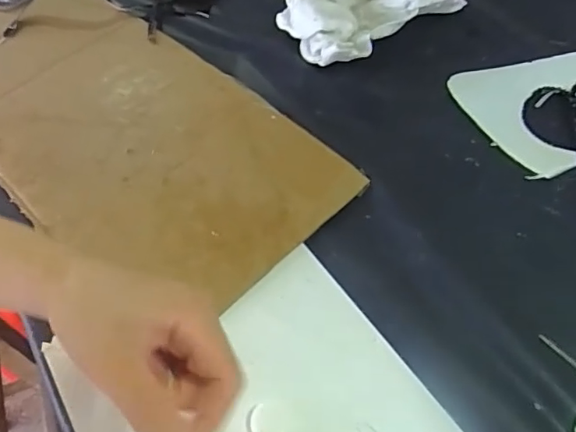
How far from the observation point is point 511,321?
0.494m

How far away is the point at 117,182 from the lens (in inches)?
21.97

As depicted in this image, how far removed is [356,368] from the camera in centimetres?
46.6

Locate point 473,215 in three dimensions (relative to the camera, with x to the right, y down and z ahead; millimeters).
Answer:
(188, -2, 563)

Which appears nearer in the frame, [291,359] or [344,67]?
[291,359]

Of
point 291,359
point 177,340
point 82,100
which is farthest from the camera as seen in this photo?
point 82,100

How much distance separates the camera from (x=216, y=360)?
0.254m

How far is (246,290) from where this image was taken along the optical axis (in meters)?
0.507

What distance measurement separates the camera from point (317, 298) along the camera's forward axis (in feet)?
1.657

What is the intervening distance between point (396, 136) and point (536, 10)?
315mm

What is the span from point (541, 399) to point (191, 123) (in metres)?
0.432

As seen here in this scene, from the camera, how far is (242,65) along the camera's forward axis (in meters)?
0.691

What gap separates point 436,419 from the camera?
44.5 centimetres

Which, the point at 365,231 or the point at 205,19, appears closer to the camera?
the point at 365,231

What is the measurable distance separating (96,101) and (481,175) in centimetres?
46.4

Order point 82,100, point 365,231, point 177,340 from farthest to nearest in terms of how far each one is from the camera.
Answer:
point 82,100 > point 365,231 > point 177,340

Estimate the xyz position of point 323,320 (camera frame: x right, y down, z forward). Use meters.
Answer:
(0.030, 0.095, 0.492)

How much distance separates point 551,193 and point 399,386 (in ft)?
0.898

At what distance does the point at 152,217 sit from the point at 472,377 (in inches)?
13.02

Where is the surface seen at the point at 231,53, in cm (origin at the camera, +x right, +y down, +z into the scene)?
(-7.7, -22.2, 70.1)

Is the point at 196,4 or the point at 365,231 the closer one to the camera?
the point at 365,231

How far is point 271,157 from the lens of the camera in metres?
0.573

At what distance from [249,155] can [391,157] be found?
0.157 meters
